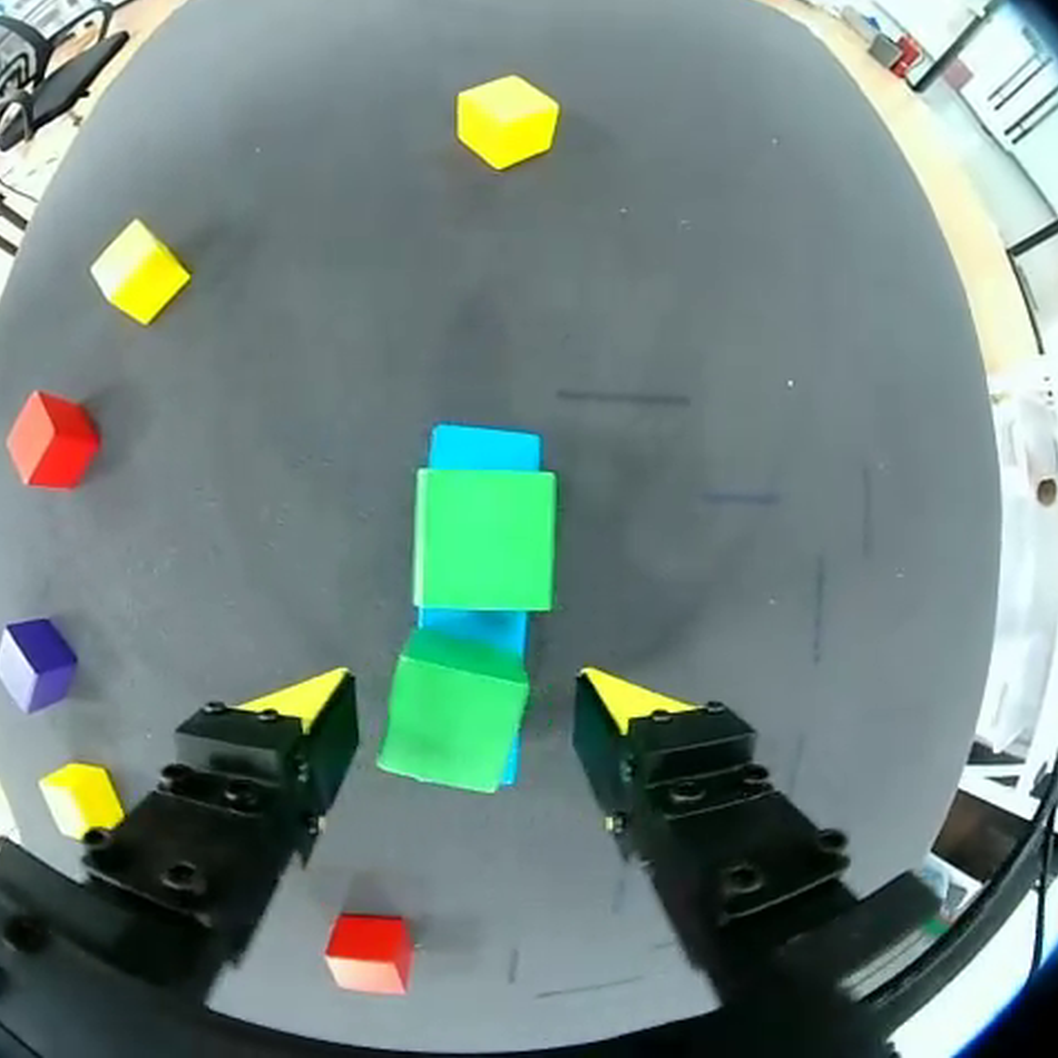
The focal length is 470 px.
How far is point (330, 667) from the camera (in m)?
0.154
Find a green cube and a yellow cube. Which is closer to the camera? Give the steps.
Green cube: pixel (484, 529), depth ≈ 10.0 cm
Yellow cube: pixel (139, 272), depth ≈ 13.4 cm
Comparison: 10.0 < 13.4
Closer to the camera: green cube
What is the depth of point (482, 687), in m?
0.100
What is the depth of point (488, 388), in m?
0.161
